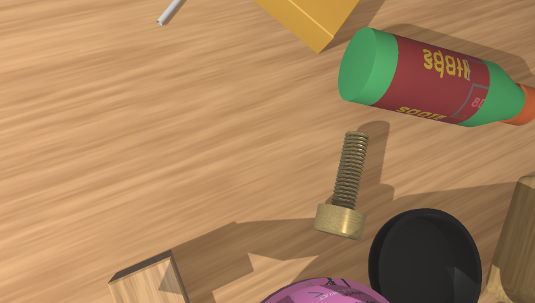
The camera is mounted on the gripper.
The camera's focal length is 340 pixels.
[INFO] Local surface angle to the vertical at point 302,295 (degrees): 36
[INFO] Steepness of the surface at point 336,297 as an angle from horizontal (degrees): 56
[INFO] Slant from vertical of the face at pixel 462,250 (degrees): 10
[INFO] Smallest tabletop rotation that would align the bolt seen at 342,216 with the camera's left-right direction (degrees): 75
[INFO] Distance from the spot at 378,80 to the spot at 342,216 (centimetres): 8.4
